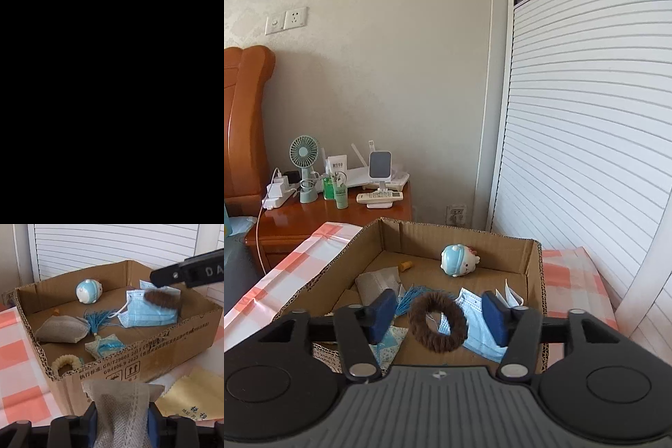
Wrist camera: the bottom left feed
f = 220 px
nearer item, the open cardboard box at x=156, y=345 vs the blue plush toy at x=88, y=292: open cardboard box
